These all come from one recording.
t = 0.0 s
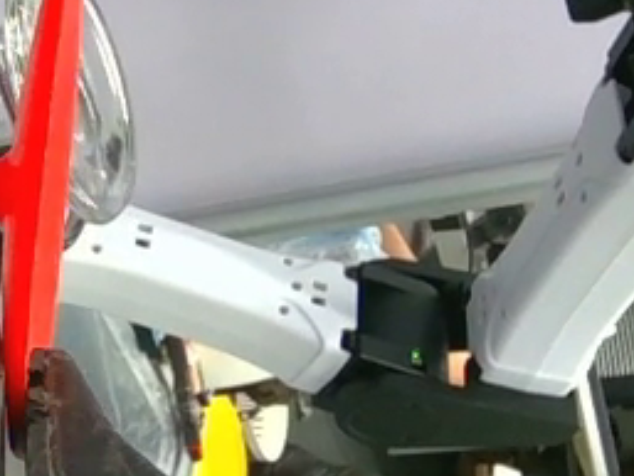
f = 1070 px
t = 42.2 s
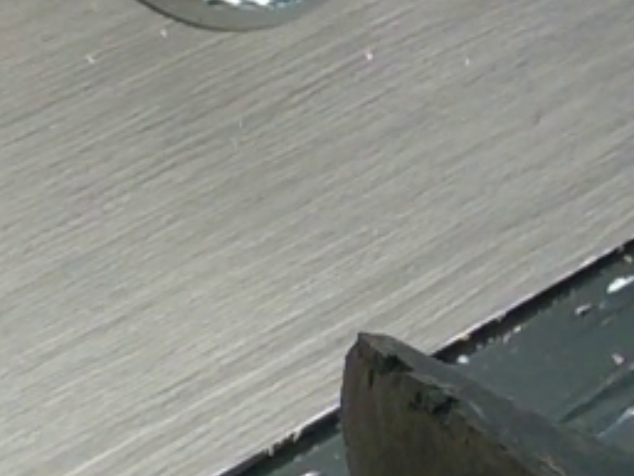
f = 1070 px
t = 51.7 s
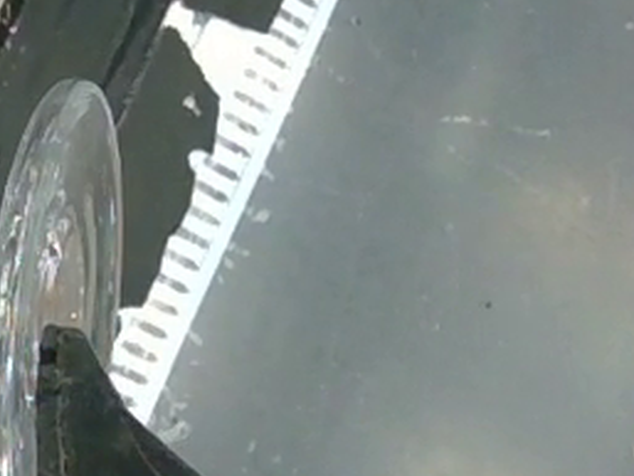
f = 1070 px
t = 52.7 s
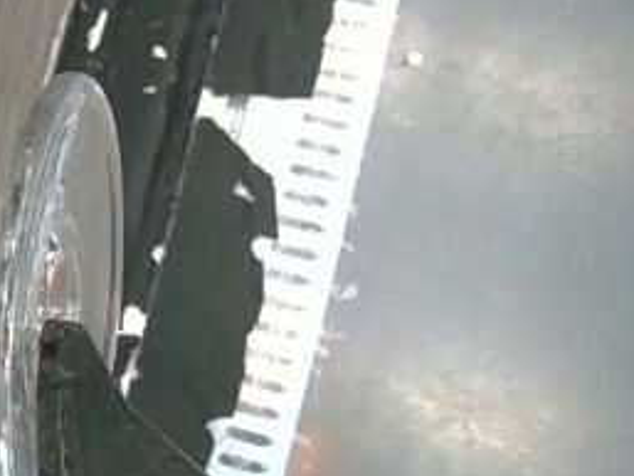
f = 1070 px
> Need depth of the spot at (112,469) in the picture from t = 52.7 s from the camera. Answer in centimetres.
About 9 cm.
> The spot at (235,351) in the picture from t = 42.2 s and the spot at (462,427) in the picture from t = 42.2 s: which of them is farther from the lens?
The spot at (235,351) in the picture from t = 42.2 s.
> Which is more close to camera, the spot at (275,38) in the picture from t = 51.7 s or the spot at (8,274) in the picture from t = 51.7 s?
The spot at (8,274) in the picture from t = 51.7 s.
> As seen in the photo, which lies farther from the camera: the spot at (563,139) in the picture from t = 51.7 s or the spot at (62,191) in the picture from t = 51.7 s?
The spot at (563,139) in the picture from t = 51.7 s.
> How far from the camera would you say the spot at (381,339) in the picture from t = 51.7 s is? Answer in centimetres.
About 51 cm.
